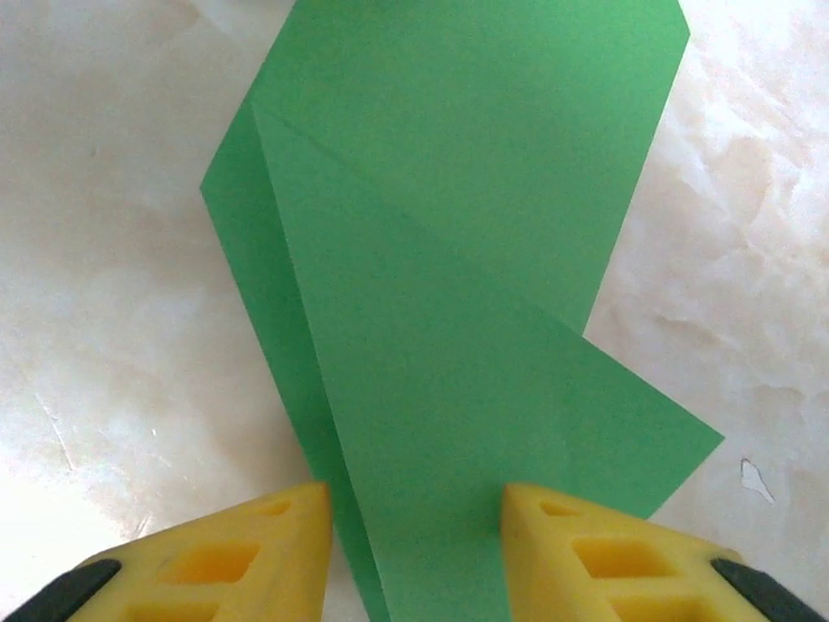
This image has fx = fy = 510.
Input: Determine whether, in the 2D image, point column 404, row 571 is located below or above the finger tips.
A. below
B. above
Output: A. below
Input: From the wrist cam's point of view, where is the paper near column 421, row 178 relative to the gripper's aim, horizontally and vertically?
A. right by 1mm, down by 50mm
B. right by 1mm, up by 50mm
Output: B. right by 1mm, up by 50mm
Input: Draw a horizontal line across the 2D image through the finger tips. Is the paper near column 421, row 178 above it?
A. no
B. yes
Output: B. yes
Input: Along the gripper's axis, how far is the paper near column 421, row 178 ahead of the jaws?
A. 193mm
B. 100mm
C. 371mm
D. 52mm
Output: D. 52mm
